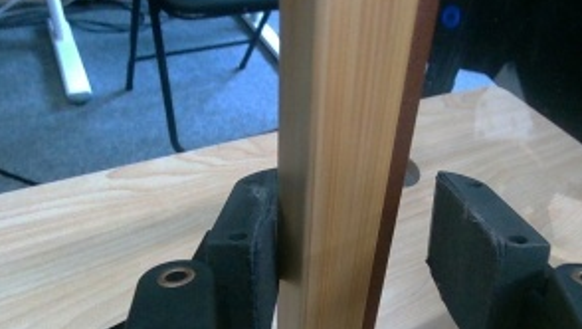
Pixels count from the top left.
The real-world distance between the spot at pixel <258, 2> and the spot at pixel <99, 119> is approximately 23.6 inches.
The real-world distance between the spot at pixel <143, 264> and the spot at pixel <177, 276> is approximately 9.4 inches.
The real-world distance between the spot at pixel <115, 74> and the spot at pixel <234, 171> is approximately 51.0 inches.
